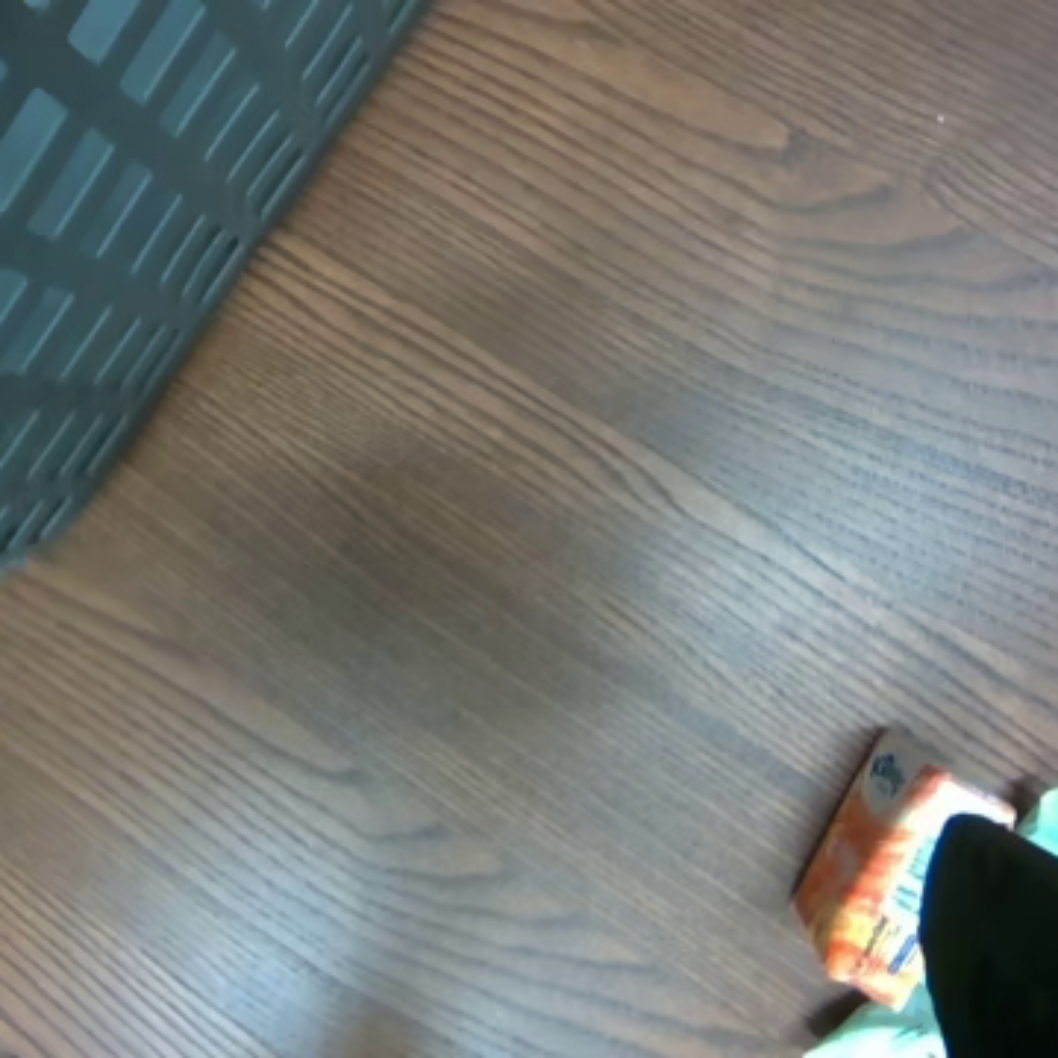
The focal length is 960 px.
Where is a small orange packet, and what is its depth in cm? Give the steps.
Position in the image: (862, 883)
Edges: (831, 977), (949, 774)
Apparent span = √((949 − 831)² + (977 − 774)²) = 235 px
Actual span ≈ 7.4 cm
Distance = focal length × actual span / apparent span = 960 × 7.4 / 235 = 30.2 cm
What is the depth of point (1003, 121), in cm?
32.6
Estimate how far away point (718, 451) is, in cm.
34.7
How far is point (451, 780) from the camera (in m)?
0.369
